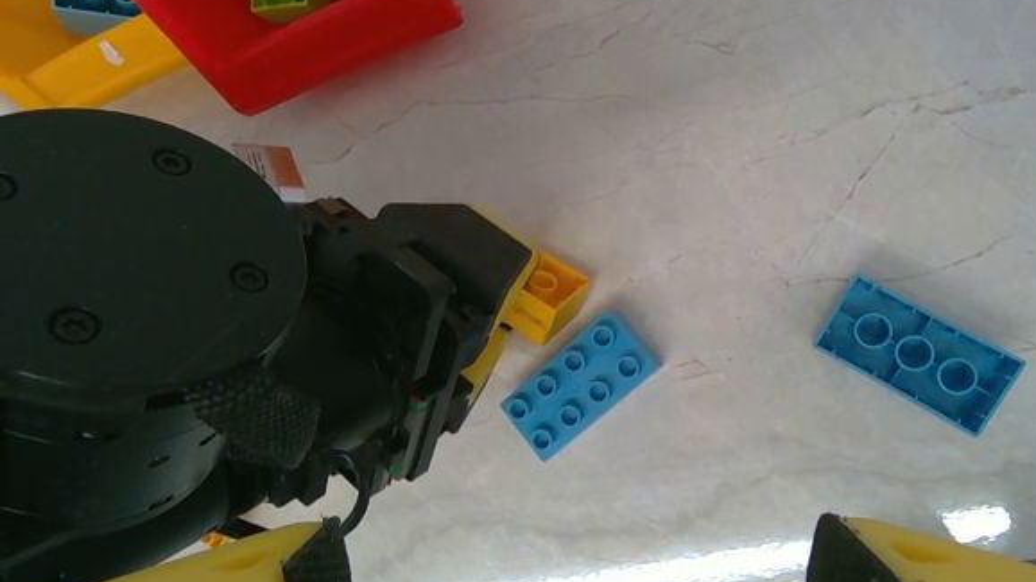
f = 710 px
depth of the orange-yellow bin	13.6 inches
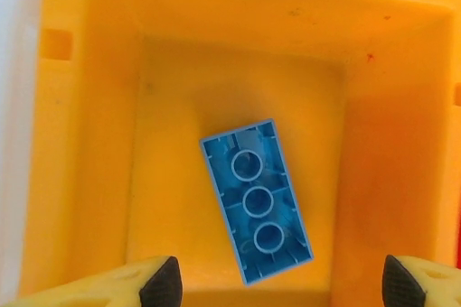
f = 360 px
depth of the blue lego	5.8 inches
